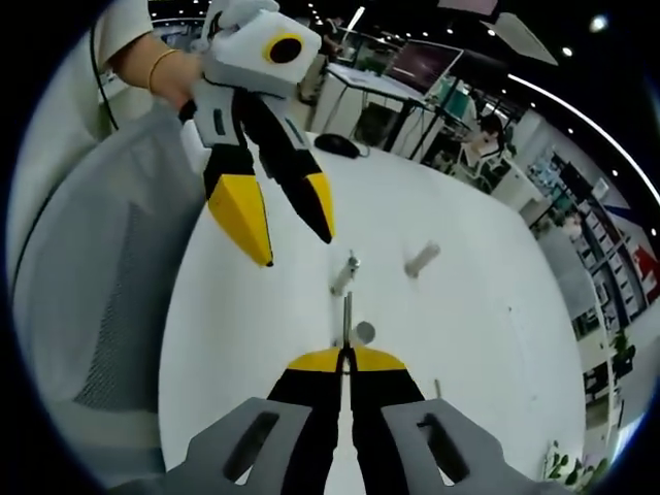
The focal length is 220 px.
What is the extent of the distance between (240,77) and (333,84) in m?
2.047

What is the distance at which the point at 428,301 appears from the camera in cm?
30.1

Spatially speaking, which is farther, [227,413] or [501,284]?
[501,284]

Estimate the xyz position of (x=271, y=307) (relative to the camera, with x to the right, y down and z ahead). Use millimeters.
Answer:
(-76, 62, 227)

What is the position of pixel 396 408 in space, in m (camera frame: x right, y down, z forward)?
(0.017, 0.048, 0.053)

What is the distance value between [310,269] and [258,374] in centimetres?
14.2

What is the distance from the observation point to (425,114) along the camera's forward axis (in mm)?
1610

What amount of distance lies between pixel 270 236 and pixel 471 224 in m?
0.496

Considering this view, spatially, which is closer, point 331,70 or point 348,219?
point 348,219

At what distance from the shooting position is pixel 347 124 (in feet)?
6.037

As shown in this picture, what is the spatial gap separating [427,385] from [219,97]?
0.347m

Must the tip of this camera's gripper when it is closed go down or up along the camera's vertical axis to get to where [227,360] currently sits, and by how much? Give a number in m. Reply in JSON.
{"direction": "down", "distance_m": 0.046}

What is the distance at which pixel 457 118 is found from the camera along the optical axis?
1371 mm

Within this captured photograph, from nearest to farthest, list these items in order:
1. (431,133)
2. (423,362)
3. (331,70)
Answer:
1. (423,362)
2. (331,70)
3. (431,133)

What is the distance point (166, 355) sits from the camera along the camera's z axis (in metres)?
0.151

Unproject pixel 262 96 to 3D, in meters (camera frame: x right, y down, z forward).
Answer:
(-0.060, -0.119, 0.129)

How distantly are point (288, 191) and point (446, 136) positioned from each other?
2348 mm

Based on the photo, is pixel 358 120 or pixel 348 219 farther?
pixel 358 120

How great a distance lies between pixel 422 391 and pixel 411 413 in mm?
219

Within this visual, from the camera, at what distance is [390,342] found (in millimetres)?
244

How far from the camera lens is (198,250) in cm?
23.4

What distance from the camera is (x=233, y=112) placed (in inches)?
4.16

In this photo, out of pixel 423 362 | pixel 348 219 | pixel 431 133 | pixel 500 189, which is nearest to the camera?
pixel 423 362

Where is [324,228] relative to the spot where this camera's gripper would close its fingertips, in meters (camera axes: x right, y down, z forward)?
(-0.015, -0.077, 0.018)

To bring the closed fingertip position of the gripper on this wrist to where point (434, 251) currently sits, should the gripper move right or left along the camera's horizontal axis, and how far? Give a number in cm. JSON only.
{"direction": "right", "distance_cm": 12.1}

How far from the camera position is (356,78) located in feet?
1.632

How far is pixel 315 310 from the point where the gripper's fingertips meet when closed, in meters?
0.120
